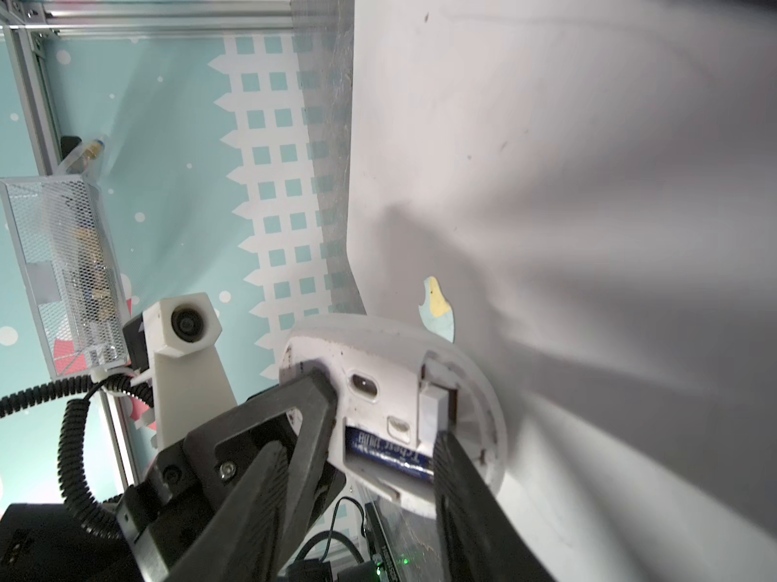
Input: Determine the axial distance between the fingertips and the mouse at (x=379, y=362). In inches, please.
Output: 1.1 in
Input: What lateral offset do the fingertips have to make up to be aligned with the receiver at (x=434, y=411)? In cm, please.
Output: right by 2.5 cm
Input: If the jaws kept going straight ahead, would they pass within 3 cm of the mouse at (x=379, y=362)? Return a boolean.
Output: true
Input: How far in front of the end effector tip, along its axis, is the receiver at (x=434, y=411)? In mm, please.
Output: 11 mm
